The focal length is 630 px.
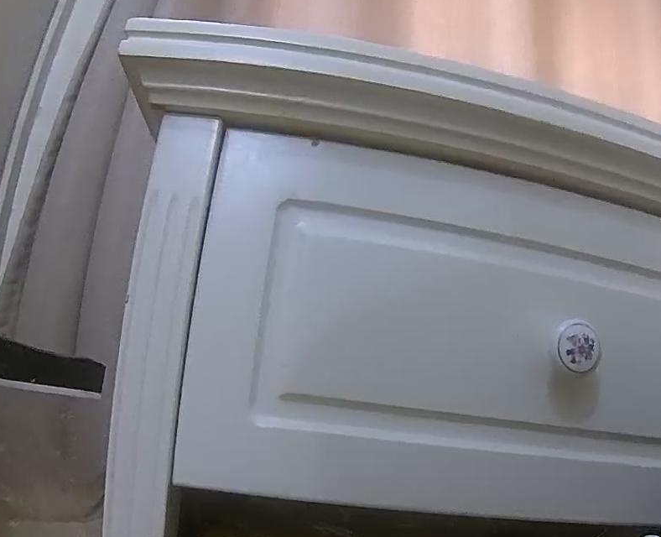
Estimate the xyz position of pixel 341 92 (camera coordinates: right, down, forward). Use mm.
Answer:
(5, -90, 312)

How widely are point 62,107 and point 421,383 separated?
68.2 centimetres

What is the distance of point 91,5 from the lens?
0.86 meters

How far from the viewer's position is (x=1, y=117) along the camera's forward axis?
2.595 ft

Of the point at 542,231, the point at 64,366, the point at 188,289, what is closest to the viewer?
the point at 188,289

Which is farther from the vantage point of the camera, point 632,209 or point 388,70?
point 632,209

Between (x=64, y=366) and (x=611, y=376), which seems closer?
(x=611, y=376)

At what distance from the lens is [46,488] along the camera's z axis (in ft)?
1.38

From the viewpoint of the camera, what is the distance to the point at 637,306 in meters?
0.34

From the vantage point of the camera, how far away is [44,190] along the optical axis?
77.5 cm

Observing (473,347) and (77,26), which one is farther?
(77,26)

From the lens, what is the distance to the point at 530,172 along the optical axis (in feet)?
1.11

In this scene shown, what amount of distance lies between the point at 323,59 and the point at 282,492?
21.8 centimetres

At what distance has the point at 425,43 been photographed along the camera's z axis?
907 millimetres

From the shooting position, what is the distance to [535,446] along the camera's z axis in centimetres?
31.5

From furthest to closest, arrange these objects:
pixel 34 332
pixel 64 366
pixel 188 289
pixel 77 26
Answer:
pixel 77 26 > pixel 34 332 > pixel 64 366 > pixel 188 289

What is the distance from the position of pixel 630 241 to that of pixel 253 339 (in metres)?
0.22

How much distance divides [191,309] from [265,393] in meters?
0.06

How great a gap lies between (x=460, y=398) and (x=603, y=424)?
3.43 inches

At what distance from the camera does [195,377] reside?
11.99 inches

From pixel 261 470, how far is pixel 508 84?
238 mm

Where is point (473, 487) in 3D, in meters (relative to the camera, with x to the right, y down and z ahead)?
(0.074, 0.112, 0.306)

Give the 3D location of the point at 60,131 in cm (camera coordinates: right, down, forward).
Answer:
(-36.0, -19.7, 78.1)
